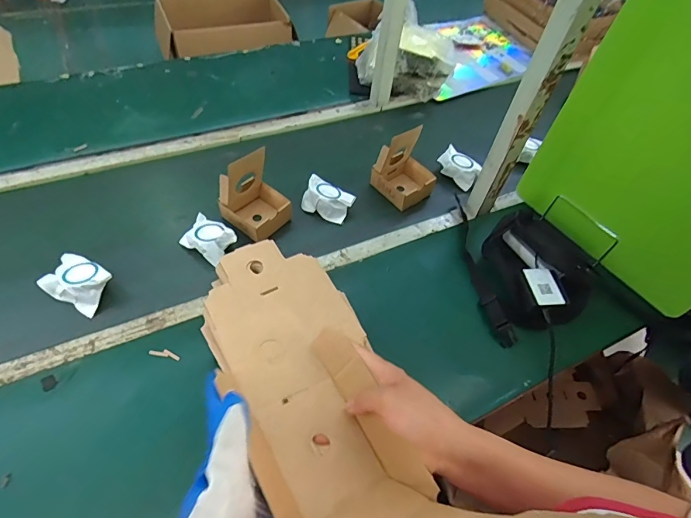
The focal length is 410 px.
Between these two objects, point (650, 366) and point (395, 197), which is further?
point (650, 366)

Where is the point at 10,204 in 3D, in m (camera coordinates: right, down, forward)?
(-0.693, -0.113, 0.850)

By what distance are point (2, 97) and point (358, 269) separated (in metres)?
0.999

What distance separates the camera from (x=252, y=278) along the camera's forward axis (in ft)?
2.190

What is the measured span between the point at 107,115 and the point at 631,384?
165.6cm

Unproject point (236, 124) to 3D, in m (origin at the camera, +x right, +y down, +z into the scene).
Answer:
(-0.284, -0.351, 1.071)

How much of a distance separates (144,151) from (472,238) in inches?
30.36

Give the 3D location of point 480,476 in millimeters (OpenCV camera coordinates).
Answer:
(114, 182, 345)

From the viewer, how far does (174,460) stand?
58.3 cm

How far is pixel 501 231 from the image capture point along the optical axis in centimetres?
79.1

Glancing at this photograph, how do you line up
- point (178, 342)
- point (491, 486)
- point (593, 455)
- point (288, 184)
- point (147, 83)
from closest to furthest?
point (491, 486), point (178, 342), point (288, 184), point (147, 83), point (593, 455)

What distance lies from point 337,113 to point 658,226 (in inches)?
31.72

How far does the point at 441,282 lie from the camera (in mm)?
895

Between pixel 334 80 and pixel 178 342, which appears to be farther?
pixel 334 80

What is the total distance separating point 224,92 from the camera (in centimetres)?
116.0

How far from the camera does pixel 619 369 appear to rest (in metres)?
1.235

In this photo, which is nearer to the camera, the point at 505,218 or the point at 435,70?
the point at 505,218

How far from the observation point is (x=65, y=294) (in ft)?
2.303

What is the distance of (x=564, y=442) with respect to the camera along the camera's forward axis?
1.365 metres

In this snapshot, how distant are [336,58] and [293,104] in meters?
0.283

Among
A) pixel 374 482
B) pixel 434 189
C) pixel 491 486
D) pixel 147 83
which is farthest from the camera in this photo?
pixel 147 83

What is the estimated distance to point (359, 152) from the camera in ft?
3.512

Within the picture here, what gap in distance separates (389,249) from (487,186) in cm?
24.4
